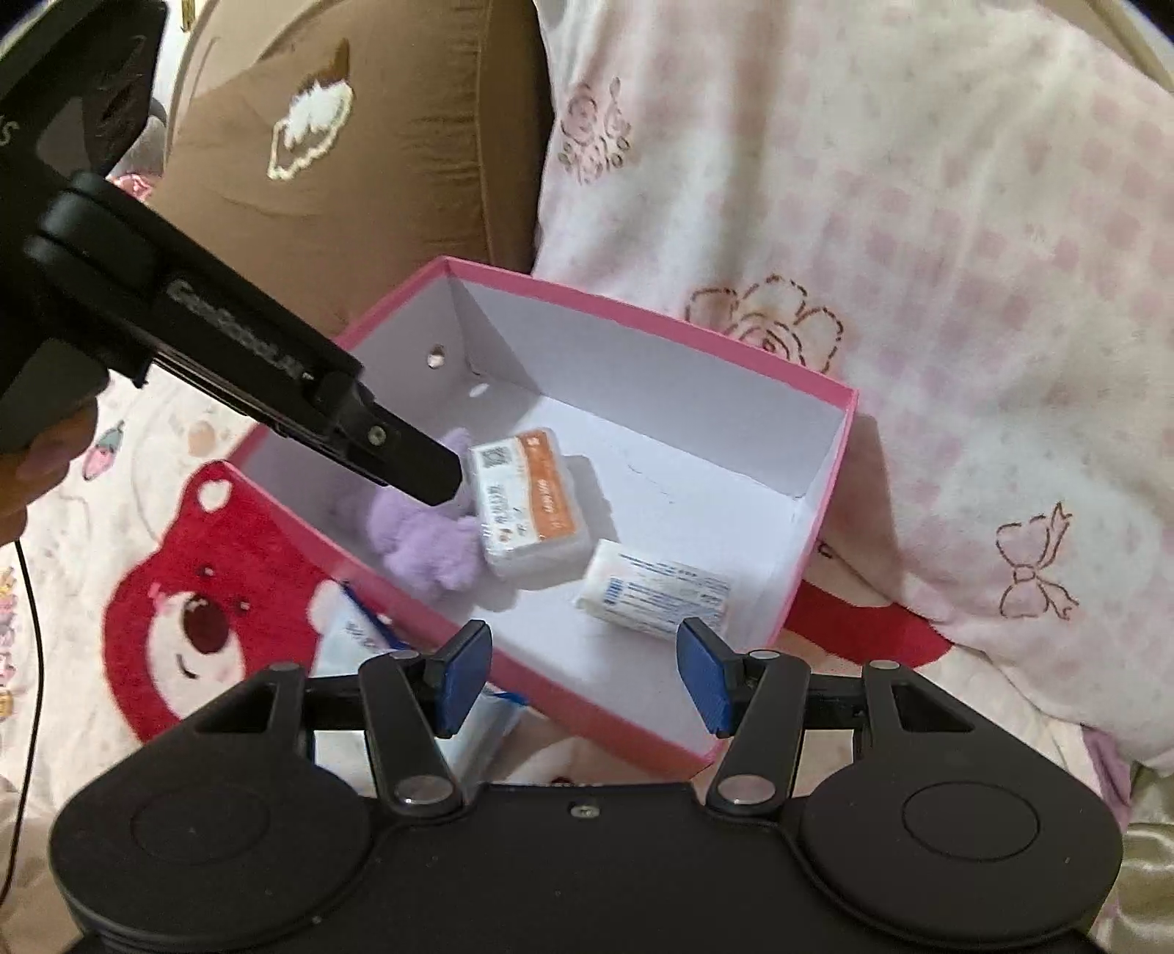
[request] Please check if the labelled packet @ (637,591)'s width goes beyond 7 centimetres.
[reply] no
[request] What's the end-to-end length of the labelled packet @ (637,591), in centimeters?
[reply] About 8.1 centimetres.
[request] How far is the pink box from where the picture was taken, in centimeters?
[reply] Maybe 36.1 centimetres.
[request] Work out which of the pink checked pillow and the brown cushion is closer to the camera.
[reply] The nearer one is the pink checked pillow.
